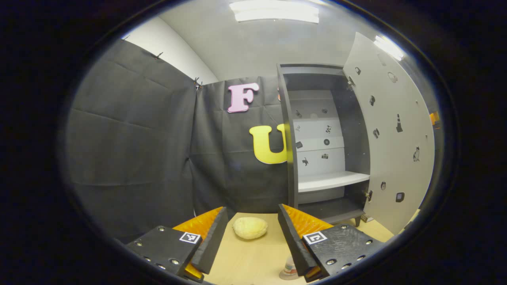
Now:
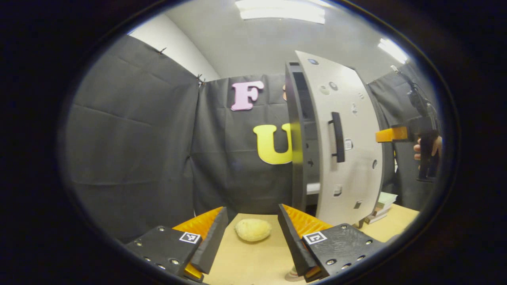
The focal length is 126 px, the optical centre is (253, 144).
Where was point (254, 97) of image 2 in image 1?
[250, 99]
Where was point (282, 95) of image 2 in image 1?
[277, 97]
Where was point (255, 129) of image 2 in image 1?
[251, 130]
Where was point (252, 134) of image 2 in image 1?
[249, 135]
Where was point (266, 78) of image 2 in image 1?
[261, 80]
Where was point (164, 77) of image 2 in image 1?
[162, 82]
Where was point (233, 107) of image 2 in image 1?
[229, 110]
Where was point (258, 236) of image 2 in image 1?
[254, 233]
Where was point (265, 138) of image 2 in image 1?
[261, 138]
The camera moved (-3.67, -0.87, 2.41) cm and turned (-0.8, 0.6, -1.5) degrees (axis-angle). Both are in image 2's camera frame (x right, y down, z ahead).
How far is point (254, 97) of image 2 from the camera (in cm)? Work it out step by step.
Match in image 1: (250, 99)
Lens distortion: too large to triangulate
Depth by eye ≈ 101.7 cm
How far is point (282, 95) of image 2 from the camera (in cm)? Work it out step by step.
Match in image 1: (277, 97)
Lens distortion: too large to triangulate
Depth by eye ≈ 99.6 cm
